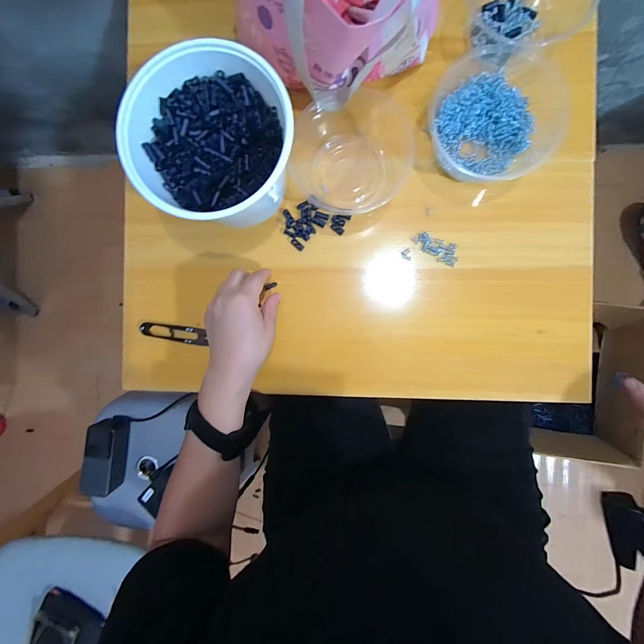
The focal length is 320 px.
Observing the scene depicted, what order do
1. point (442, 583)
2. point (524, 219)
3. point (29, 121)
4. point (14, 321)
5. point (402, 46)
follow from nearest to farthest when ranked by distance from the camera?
point (402, 46) → point (524, 219) → point (442, 583) → point (29, 121) → point (14, 321)

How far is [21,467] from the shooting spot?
2.991 ft

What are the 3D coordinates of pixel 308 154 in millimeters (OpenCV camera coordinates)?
(-17, -213, 401)

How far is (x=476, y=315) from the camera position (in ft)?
1.438

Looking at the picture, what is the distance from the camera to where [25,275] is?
0.933 metres

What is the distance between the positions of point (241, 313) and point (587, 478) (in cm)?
106.7

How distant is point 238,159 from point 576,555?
1202mm

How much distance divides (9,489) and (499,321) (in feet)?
4.303

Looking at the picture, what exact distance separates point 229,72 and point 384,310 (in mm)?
341

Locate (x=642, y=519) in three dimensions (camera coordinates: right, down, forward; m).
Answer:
(0.334, 0.205, 0.328)

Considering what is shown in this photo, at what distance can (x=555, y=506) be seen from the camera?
87.5cm

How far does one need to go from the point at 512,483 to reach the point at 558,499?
0.584 metres

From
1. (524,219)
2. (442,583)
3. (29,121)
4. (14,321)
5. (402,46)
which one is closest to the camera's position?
(402,46)

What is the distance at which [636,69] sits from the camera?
0.616 metres

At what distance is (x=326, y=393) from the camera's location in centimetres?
47.8

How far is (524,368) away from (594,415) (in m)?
0.620

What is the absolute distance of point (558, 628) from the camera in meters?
0.416

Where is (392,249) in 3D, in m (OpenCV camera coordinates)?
(0.100, -0.103, 0.444)

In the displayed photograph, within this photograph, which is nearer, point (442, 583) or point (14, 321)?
point (442, 583)

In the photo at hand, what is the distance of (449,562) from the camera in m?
0.504

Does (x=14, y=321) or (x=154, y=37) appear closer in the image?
(x=154, y=37)

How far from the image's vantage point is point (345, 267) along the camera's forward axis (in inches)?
17.78
